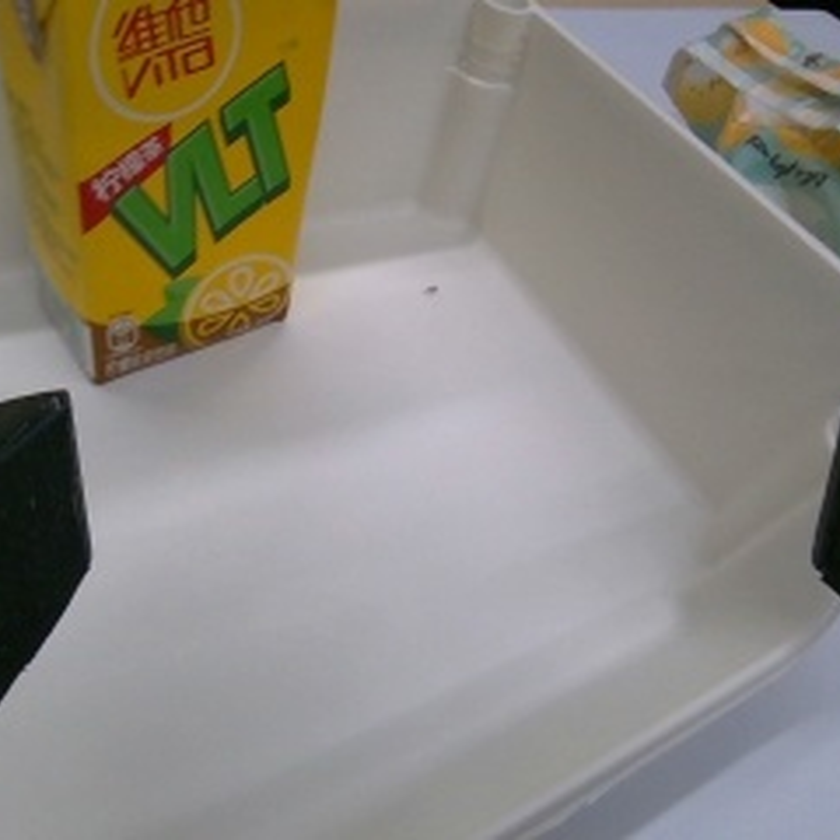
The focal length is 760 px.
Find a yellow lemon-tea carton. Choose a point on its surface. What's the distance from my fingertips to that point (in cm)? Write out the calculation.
Where the fingertips would meet: pixel (470, 433), depth ≈ 11.2 cm
Yellow lemon-tea carton: pixel (162, 89), depth ≈ 16.0 cm
Ahead = object depth − fingertip depth = 16.0 − 11.2 = 4.8 cm
Right of the fingertips ≈ -6.1 cm
Down from the fingertips ≈ -7.2 cm
Straight-line distance = √(ahead² + right² + down²) = √(4.8² + (-6.1)² + (-7.2)²) = 10.6 cm
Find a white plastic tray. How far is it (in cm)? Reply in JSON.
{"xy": [456, 498], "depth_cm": 21.5}
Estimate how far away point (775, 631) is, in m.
0.175
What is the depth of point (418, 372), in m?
0.242
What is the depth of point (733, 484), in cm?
21.8
